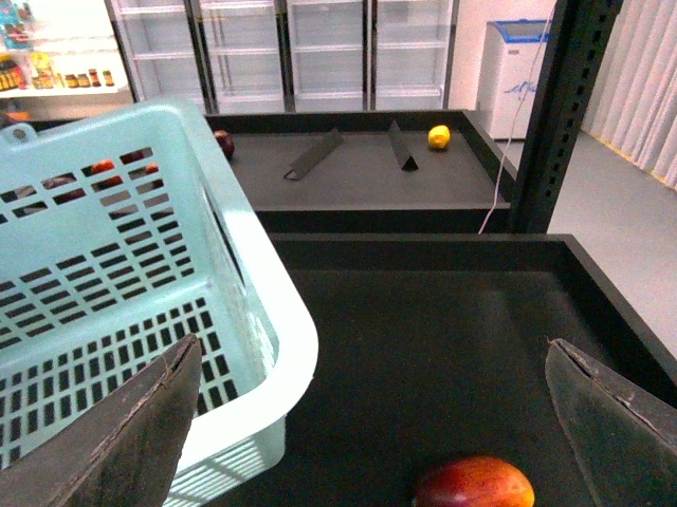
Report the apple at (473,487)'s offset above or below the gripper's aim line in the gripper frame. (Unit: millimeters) The up/down move of the end effector in its own frame that lines it up with the apple at (473,487) is 327 mm down.
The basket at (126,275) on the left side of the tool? Yes.
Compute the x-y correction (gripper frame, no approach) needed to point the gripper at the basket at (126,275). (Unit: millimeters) The gripper should go 210 mm left and 142 mm down.
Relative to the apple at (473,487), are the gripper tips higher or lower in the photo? The gripper tips are higher in the photo.
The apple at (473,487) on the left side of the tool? No.
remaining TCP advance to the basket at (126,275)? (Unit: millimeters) Still 258 mm.
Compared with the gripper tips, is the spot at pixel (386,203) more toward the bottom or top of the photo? The spot at pixel (386,203) is nearer the top of the photo than the gripper tips.
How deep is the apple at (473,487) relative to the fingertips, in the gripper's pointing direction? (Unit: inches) The apple at (473,487): 6.5 in.
